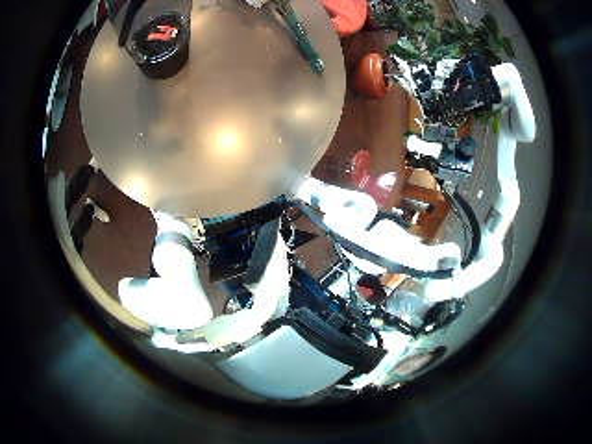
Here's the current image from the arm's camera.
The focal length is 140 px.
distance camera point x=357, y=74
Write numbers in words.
One hundred sixty-two centimetres.
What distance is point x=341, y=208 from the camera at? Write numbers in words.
Thirty-two centimetres.
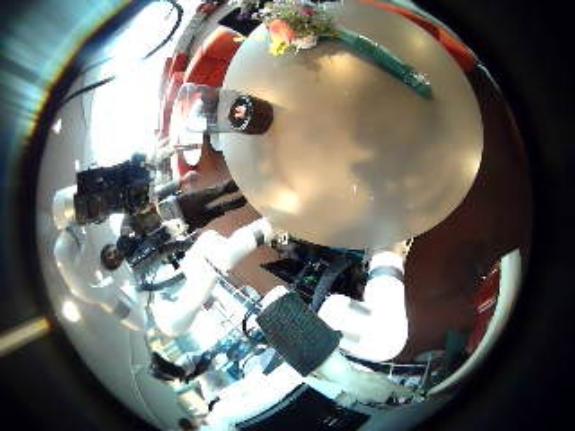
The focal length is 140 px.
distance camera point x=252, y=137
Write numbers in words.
Forty-three centimetres.
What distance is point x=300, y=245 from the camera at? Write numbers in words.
Fifty-seven centimetres.
